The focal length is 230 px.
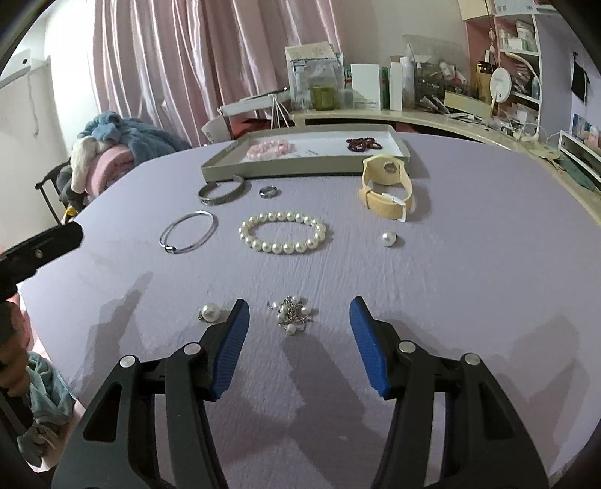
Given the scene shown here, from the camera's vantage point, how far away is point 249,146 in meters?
0.45

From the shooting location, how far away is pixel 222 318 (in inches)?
5.86

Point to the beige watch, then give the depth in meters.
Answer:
(387,187), 0.252 meters

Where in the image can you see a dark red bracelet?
(363, 144)

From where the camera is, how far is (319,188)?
270 millimetres

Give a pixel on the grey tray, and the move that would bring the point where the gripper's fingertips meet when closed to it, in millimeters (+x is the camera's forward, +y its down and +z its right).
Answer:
[300, 167], offset (160, -136, 0)

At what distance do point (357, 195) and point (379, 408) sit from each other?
208 millimetres

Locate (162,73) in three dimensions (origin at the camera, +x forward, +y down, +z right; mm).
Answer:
(872, -976, -782)

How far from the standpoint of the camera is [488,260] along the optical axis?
15.0cm

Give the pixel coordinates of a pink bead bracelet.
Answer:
(269, 147)

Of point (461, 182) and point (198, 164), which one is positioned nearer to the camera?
point (461, 182)

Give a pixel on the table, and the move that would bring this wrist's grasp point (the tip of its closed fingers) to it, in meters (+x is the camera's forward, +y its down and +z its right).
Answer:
(469, 233), offset (0.048, -0.047, 0.159)

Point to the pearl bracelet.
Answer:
(282, 232)

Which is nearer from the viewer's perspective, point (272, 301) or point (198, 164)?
point (272, 301)

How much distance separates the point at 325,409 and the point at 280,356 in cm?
4.2

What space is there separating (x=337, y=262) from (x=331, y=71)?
848mm

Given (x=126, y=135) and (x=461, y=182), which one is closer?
(x=461, y=182)

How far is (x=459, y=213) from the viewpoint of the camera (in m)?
0.20

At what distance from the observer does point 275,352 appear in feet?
0.42

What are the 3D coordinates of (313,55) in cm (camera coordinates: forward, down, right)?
(72.1, -78.1, 5.7)

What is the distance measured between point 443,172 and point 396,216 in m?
0.16

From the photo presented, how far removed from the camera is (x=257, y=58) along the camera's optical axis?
0.84m

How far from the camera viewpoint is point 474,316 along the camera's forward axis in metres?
0.12
